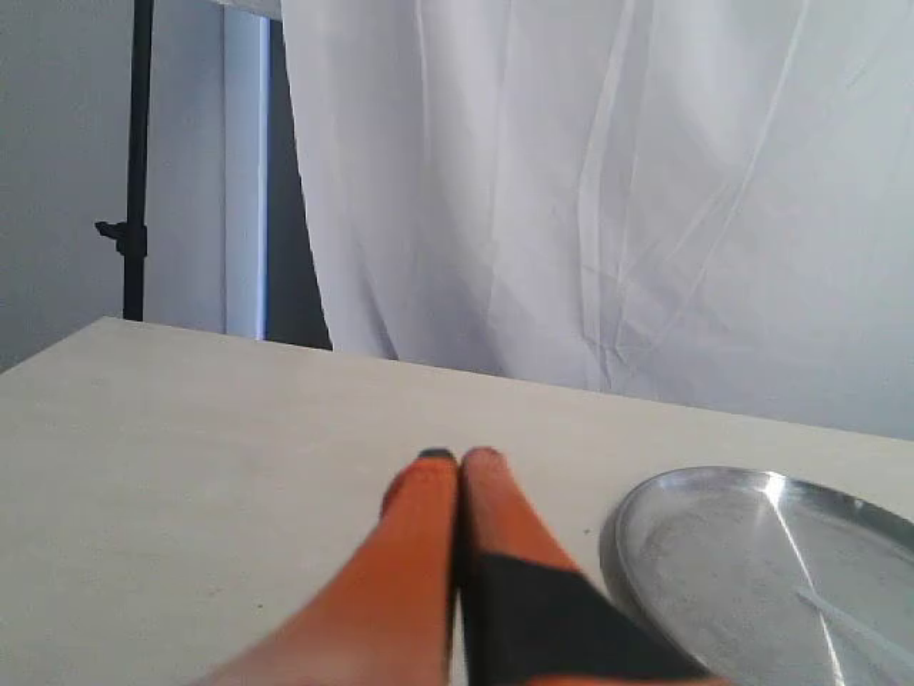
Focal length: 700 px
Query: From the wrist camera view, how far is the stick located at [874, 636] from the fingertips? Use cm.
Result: 38.8 centimeters.
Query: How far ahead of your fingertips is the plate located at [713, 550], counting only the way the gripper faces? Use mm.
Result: 263 millimeters.
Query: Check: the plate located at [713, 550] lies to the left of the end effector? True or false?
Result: False.
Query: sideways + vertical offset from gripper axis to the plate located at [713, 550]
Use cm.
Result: Right by 16.1 centimeters and down by 22.6 centimeters.
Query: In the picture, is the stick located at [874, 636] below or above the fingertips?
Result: Below.
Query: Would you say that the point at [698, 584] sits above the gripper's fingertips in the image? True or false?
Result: False.
